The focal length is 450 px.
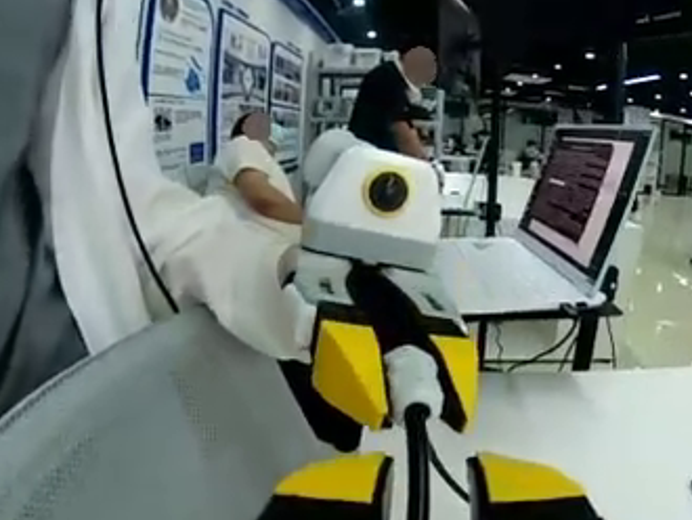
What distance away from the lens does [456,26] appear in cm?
135.8

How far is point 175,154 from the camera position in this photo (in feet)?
7.119

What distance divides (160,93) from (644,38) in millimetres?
2122

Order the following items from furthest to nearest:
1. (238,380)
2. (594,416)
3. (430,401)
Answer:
(594,416) → (238,380) → (430,401)

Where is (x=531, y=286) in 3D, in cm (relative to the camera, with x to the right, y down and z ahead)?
(26.2, 3.8, 58.9)

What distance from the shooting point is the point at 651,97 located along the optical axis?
413.5 cm

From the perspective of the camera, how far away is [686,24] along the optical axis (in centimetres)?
32.4

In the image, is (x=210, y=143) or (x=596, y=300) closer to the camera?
(x=596, y=300)

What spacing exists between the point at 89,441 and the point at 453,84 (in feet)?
4.930

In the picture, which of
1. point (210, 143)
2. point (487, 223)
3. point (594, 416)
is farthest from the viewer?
point (210, 143)

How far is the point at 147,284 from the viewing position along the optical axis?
31.4 cm

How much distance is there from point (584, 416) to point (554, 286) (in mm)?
192

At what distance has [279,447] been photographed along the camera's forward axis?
36.8cm

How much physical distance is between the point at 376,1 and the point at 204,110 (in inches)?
114.76

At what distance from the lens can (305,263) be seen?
237 millimetres

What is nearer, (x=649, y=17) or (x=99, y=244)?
(x=99, y=244)

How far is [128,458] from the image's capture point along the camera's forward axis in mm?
238

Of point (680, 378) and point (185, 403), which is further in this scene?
point (680, 378)

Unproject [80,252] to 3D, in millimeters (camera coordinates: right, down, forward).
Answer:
(-179, -5, 257)

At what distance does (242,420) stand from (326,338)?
0.207 m

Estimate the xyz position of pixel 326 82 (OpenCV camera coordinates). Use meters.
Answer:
(-0.269, -1.880, 4.480)

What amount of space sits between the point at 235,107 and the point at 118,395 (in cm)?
282.1

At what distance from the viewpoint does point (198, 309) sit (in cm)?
33.3
